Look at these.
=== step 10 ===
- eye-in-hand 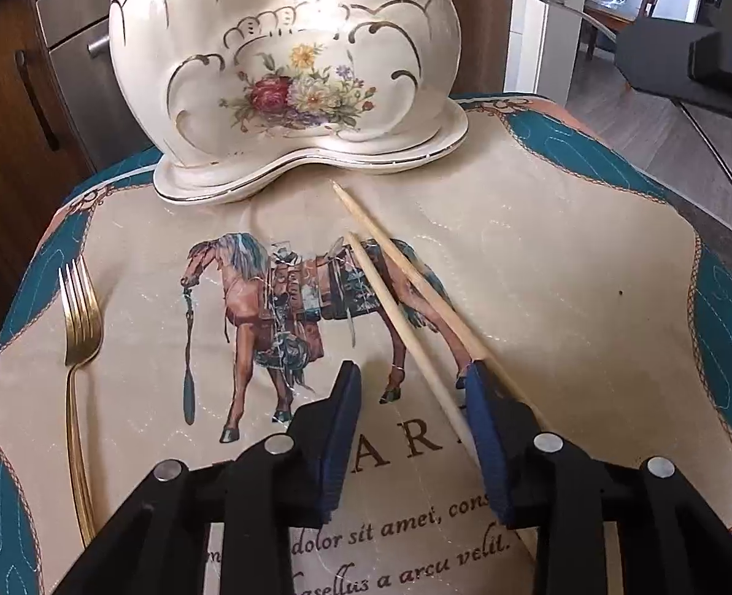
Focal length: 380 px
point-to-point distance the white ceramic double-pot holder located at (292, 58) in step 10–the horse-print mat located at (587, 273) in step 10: 6.3 inches
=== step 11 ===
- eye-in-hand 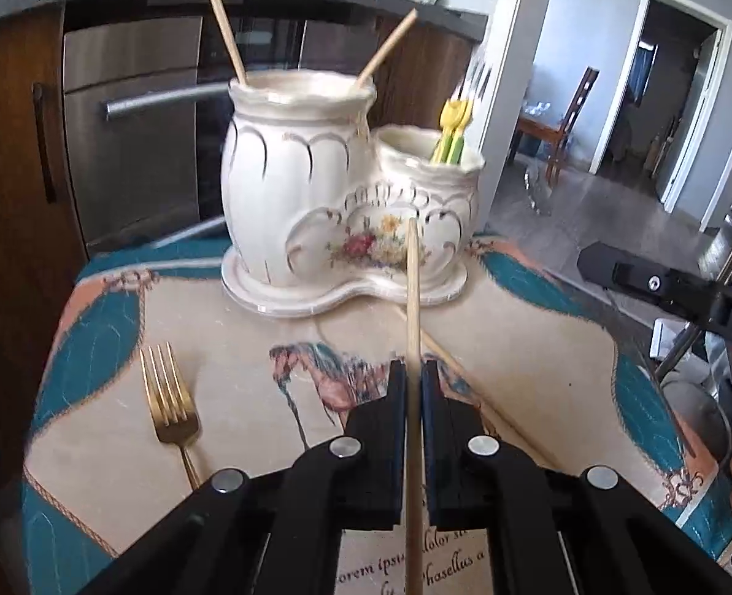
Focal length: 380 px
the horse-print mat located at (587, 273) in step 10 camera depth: 5.8 inches
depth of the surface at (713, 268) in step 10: 5.4 inches
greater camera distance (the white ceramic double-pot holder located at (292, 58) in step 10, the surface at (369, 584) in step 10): The white ceramic double-pot holder located at (292, 58) in step 10
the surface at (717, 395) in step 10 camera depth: 3.9 inches
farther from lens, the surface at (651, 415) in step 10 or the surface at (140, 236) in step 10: The surface at (140, 236) in step 10
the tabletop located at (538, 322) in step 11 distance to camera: 11.5 inches
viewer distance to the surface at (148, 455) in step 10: 4.7 inches
